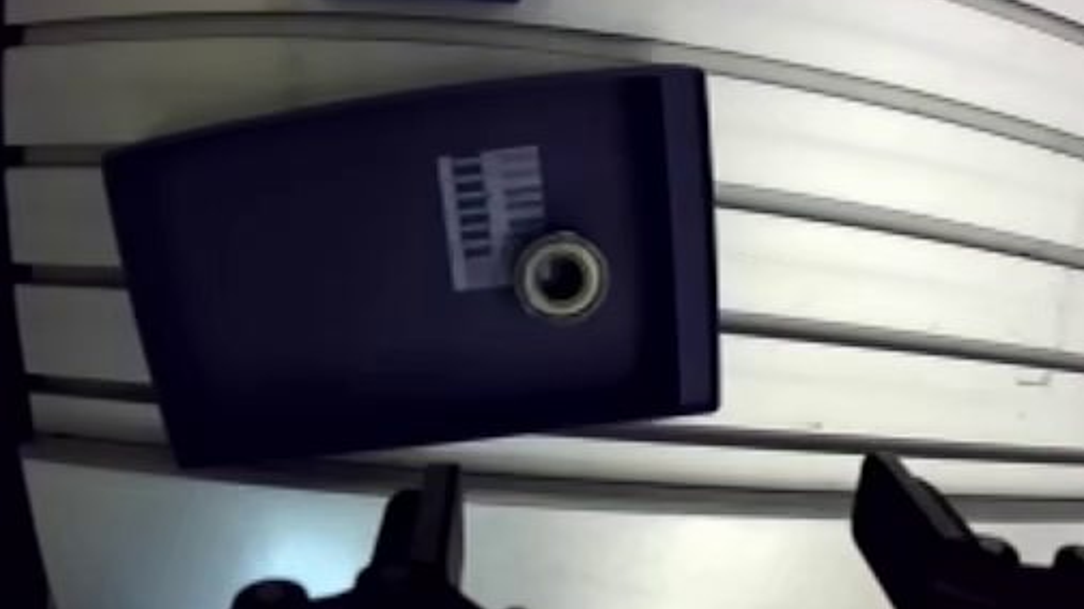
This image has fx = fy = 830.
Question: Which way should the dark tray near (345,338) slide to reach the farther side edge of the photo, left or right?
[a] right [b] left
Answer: [a] right

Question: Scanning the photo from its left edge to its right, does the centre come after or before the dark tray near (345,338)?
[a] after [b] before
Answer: [a] after

